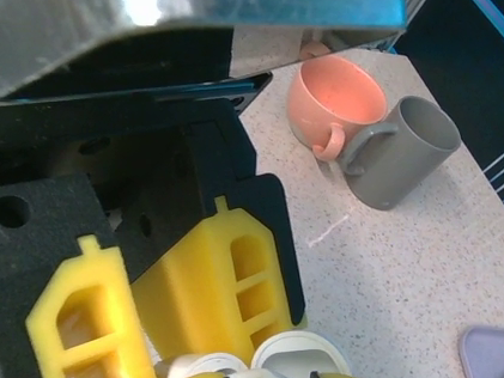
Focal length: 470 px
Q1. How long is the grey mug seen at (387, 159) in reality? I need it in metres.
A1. Measured along its longest side, the grey mug seen at (387, 159) is about 0.134 m.

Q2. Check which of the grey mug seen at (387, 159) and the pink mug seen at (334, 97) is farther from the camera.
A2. Between the grey mug seen at (387, 159) and the pink mug seen at (334, 97), the object deeper in the scene is the pink mug.

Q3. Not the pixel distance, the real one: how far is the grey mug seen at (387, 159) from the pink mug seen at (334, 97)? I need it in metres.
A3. Going straight from the grey mug seen at (387, 159) to the pink mug seen at (334, 97) covers 0.133 m.

